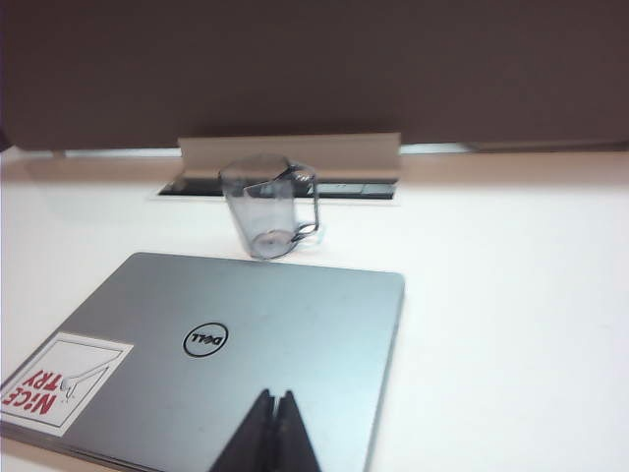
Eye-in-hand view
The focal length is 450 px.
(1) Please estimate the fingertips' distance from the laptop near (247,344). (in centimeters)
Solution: 30.1cm.
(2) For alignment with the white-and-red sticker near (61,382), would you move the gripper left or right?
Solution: Left.
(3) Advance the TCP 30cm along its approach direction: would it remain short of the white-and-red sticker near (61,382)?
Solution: No.
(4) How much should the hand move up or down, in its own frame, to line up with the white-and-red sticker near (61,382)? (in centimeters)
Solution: Down: 22.4cm.
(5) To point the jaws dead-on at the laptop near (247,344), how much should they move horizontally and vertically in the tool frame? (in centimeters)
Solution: Left: 5.9cm, down: 20.1cm.
